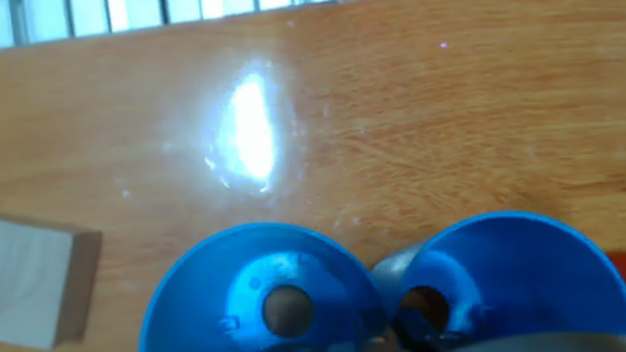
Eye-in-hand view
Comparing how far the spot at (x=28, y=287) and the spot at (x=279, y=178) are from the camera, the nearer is the spot at (x=28, y=287).
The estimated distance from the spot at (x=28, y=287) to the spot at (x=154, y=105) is 10.5 centimetres.
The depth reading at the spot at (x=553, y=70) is 35.3 centimetres.
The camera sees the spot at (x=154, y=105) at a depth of 33.9 centimetres.
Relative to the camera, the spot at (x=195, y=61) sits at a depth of 34.1 centimetres.
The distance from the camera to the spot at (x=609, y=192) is 35.3 centimetres.
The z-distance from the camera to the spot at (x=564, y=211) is 35.1 centimetres.
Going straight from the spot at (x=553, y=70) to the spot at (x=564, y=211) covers 6.9 centimetres.
